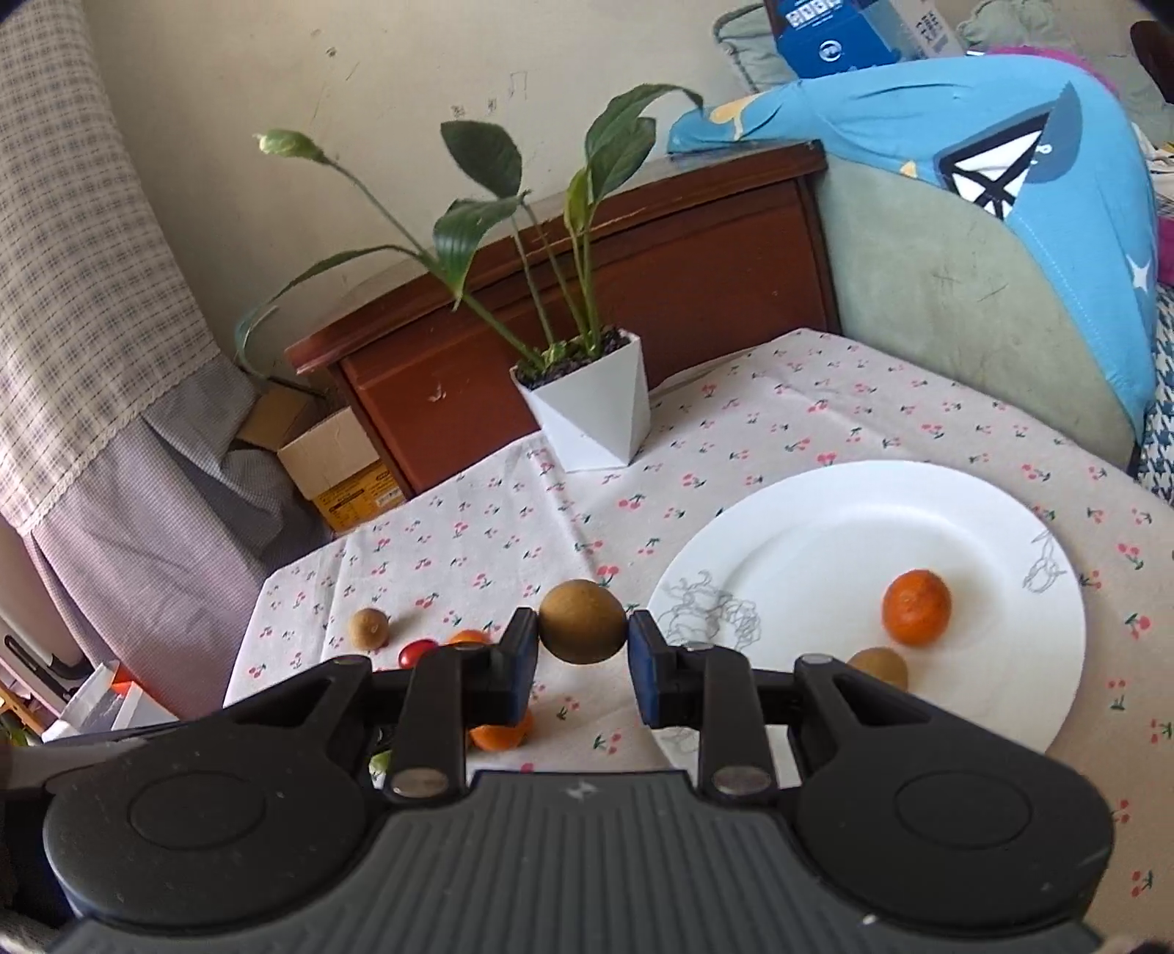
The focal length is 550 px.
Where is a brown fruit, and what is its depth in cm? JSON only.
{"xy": [584, 621], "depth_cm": 13.9}
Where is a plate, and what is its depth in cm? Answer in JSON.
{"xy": [844, 513], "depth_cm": 26.4}
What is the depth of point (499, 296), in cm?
40.7
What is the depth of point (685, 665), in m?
0.099
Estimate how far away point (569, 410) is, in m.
0.371
